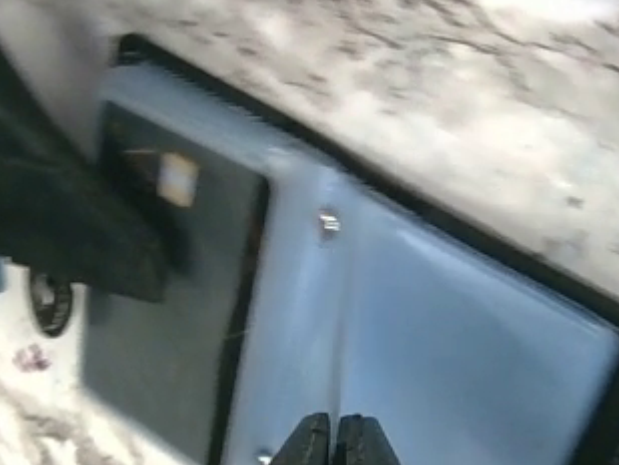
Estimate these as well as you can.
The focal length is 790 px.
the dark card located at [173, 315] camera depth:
199 millimetres
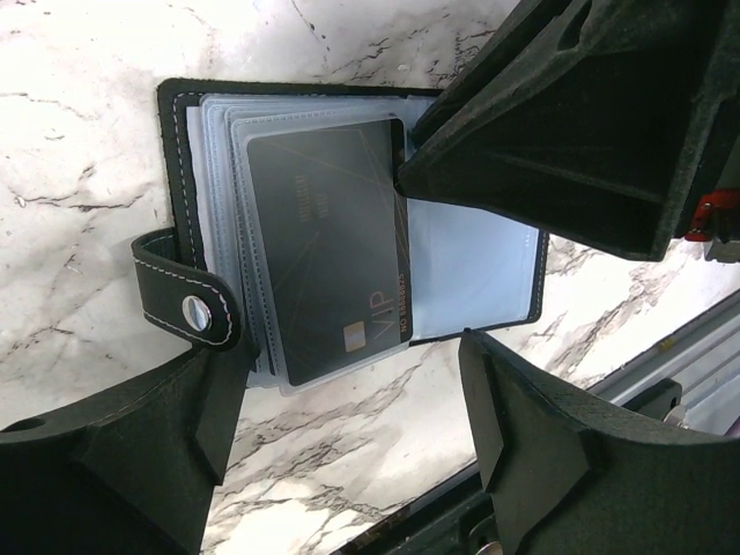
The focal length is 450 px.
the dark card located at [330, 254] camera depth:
152 millimetres
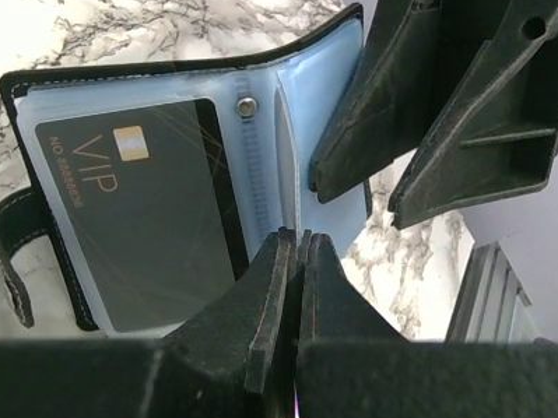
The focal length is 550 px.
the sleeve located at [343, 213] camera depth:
227 millimetres
